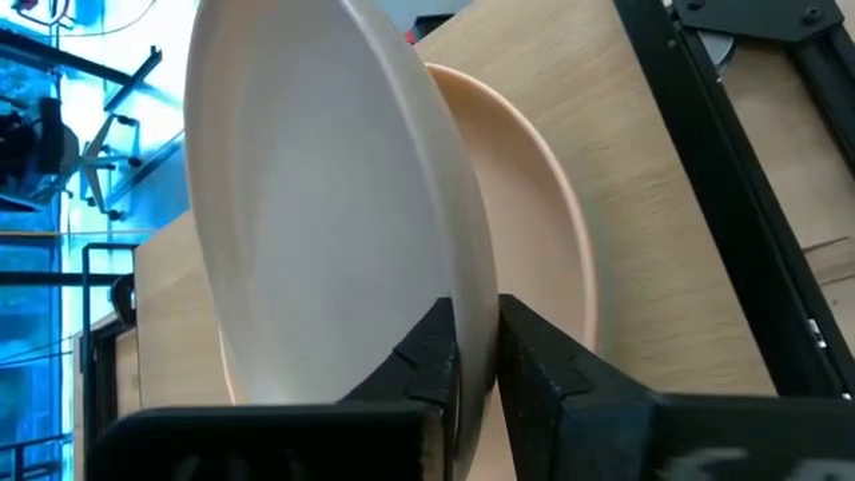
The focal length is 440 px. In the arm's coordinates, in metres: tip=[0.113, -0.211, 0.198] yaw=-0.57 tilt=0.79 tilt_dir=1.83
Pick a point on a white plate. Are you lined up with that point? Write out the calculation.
White plate: at (337, 198)
Going straight down, the gripper lands at: (567, 312)
Offset right in the picture ≈ -0.059 m
Offset up in the picture ≈ 0.040 m
Picture right, in the arm's axes = (cos(yaw), sin(yaw)) = (cos(-0.57), sin(-0.57)) = (0.842, -0.540)
Picture up, in the arm's axes = (-sin(yaw), cos(yaw)) = (0.540, 0.842)
Move = offset right × picture right + offset up × picture up = -0.059 × (0.842, -0.540) + 0.040 × (0.540, 0.842) = (-0.028, 0.066) m
Goal = tip + move = (0.113, -0.211) + (-0.028, 0.066) = (0.085, -0.145) m
Distance to move = √((-0.028)² + 0.066²) = 0.072 m
Lined up (within 0.02 m)? 0.072 ≥ 0.02, so no
